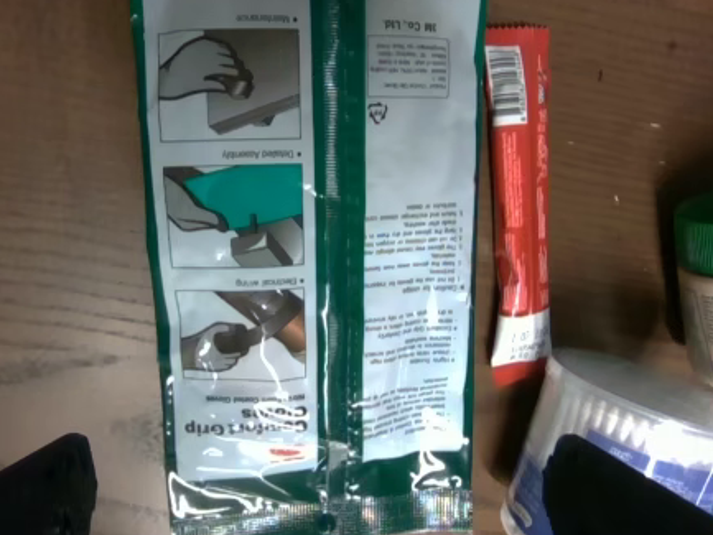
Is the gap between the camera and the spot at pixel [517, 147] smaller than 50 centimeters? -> Yes
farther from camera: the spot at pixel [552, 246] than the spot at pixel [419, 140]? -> Yes
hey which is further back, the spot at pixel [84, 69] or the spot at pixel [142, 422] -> spot at pixel [142, 422]
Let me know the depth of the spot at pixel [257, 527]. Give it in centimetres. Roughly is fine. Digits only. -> 24
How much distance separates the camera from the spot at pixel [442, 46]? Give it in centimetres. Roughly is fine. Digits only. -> 21
